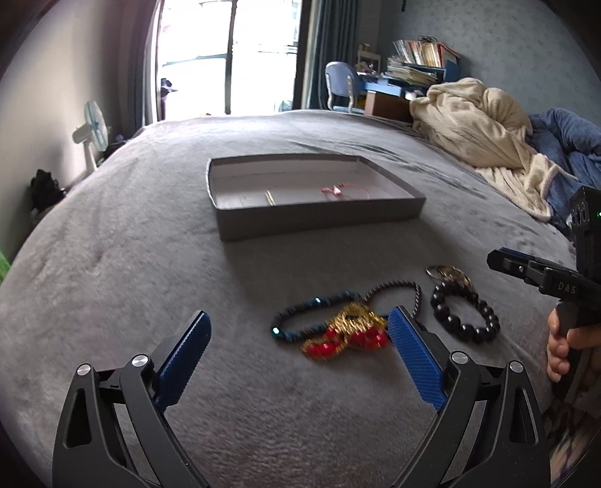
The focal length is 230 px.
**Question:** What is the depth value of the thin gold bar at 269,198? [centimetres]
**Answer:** The depth is 31 cm.

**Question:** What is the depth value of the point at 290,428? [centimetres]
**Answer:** The depth is 10 cm.

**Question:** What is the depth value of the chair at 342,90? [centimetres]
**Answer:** The depth is 133 cm.

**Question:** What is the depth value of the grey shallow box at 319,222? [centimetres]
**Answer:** The depth is 26 cm.

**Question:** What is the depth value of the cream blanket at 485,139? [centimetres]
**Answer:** The depth is 70 cm.

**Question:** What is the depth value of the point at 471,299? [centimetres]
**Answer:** The depth is 19 cm.

